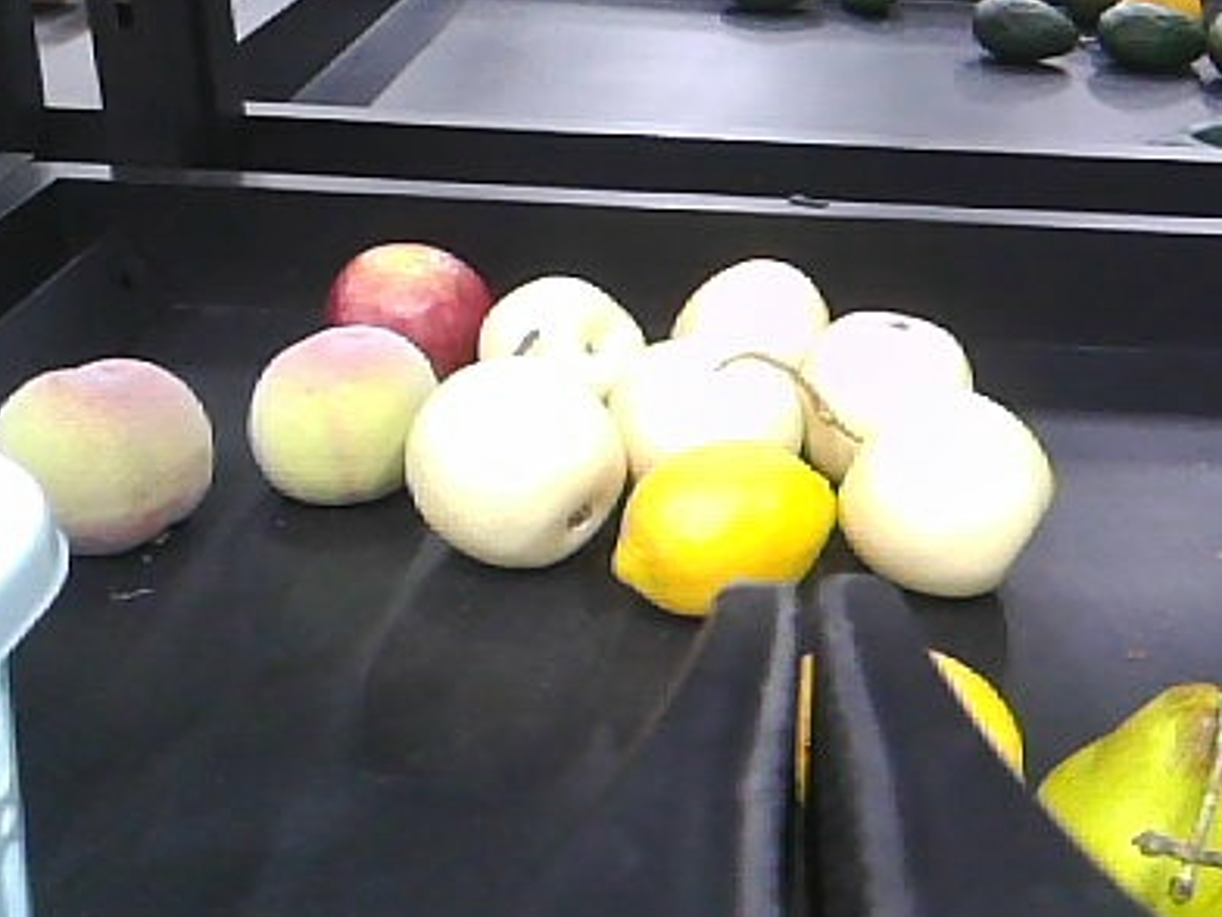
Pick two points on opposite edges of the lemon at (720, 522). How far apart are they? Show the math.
Actual span ≈ 8.6 cm
Endpoints: (613, 563), (823, 484)
Span in the image = √((823 - 613)² + (563 - 484)²) = 224 px
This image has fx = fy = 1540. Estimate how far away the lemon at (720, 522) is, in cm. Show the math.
Depth = focal length · actual span / span in the image = 1540 · 8.6 / 224 = 59.1 cm
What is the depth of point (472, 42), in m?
1.33
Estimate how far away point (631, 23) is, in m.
1.42
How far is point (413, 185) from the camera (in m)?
0.83
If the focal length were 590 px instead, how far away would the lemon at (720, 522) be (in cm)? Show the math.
Depth = focal length · actual span / span in the image = 590 · 8.6 / 224 = 22.7 cm
